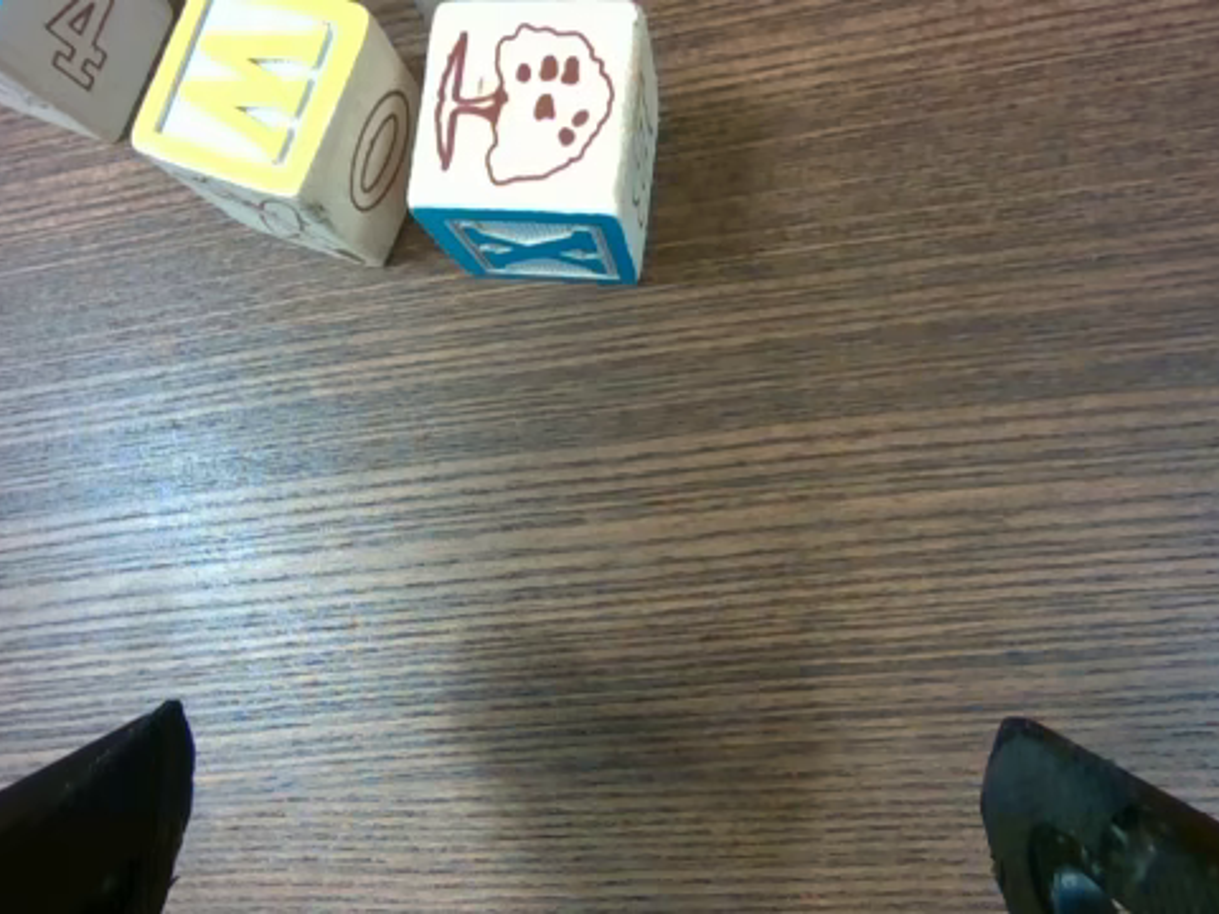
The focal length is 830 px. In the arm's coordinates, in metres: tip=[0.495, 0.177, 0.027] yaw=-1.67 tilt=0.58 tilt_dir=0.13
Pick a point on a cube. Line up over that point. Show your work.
Cube: pixel (278, 110)
Spot straight below the gripper: (621, 703)
Gap right in the picture: about -0.048 m
Gap up in the picture: about 0.088 m
Picture right, in the arm's axes = (cos(yaw), sin(yaw)) = (cos(-1.67), sin(-1.67)) = (-0.099, -0.995)
Picture up, in the arm's axes = (-sin(yaw), cos(yaw)) = (0.995, -0.099)
Move = gap right * picture right + gap up * picture up = -0.048 * (-0.099, -0.995) + 0.088 * (0.995, -0.099) = (0.092, 0.039) m
Target = tip + move = (0.495, 0.177) + (0.092, 0.039) = (0.587, 0.216) m
Distance to move = sqrt(0.092^2 + 0.039^2) = 0.100 m
Lined up already (within 0.02 m)? 0.100 >= 0.02, so no
